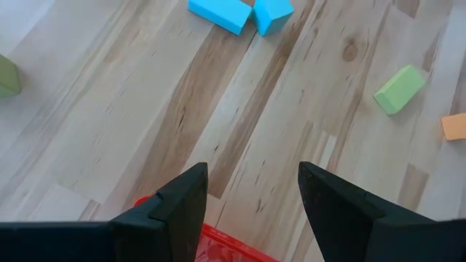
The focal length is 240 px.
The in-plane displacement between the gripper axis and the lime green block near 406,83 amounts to 19.2 cm to the right and 1.7 cm up.
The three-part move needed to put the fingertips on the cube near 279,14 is 3.4 cm to the right, 8.7 cm up and 16.4 cm forward.
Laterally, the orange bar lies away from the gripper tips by 25.5 cm to the right.
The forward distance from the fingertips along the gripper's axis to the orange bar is 17.5 cm.
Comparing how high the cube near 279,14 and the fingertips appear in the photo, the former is higher.
